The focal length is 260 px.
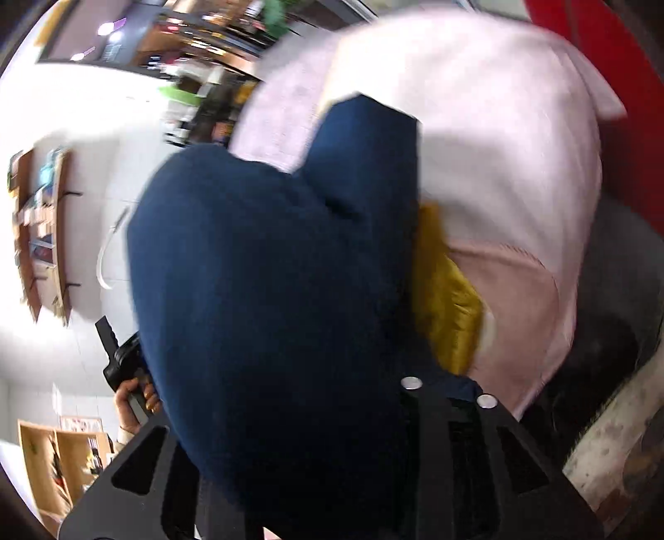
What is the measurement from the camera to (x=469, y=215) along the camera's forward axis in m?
0.188

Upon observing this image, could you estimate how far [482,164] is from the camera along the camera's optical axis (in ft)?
0.574

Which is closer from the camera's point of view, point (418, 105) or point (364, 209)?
point (364, 209)

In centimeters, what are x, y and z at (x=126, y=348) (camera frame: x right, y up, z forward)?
(-33.6, -13.2, 30.6)

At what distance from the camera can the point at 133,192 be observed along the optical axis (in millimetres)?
1156

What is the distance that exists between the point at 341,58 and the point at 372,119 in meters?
0.232

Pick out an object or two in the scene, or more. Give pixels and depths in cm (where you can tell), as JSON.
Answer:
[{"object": "yellow garment", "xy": [448, 299]}, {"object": "bedspread", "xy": [498, 166], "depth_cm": 16.5}]

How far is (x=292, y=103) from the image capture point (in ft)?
1.082

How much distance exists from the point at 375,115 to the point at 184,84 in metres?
1.007

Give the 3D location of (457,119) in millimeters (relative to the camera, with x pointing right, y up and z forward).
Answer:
(116, 136, 183)

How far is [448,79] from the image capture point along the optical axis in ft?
0.582

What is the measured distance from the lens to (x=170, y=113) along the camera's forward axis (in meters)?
0.733

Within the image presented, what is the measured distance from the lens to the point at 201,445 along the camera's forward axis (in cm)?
4.5

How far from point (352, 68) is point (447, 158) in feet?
0.554

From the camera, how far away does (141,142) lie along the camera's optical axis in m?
1.021

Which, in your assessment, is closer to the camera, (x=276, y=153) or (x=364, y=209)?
(x=364, y=209)

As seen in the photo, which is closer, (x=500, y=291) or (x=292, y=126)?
(x=500, y=291)

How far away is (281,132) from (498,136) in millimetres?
302
